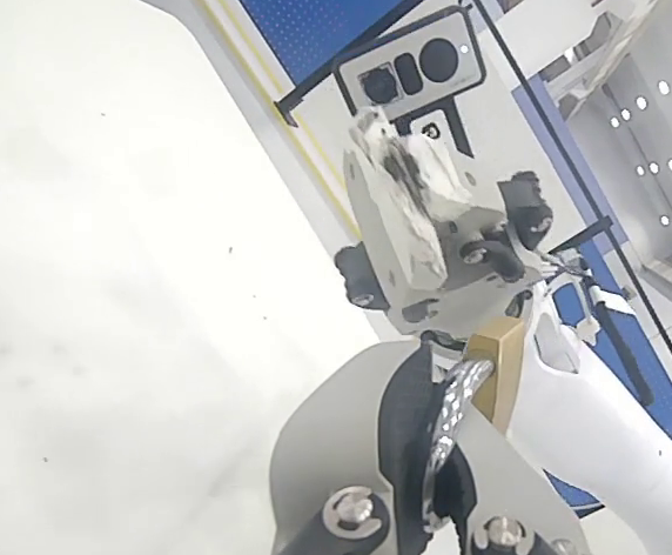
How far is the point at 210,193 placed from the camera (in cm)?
55.2

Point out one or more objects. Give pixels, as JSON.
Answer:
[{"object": "padlock", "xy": [497, 366]}, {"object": "shackle", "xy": [452, 400]}]

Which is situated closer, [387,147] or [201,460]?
[387,147]

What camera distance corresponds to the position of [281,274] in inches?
23.21

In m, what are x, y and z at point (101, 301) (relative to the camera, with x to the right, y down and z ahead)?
(-0.133, 0.015, 0.352)

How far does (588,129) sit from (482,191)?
322.85 inches

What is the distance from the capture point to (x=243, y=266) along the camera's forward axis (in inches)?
20.84

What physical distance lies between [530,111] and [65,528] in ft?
9.826

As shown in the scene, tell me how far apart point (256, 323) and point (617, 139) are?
799.9cm

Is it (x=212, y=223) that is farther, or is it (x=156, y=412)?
(x=212, y=223)

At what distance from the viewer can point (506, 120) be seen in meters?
2.904

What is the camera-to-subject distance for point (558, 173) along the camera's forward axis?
113.36 inches

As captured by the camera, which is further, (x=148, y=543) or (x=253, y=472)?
(x=253, y=472)

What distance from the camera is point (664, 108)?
22.454 feet

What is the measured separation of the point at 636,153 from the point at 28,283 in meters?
8.201

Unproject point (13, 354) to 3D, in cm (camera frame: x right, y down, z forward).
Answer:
(-14.7, 3.6, 28.2)

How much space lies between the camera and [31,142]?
0.384 metres

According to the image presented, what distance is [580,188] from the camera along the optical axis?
2853 millimetres
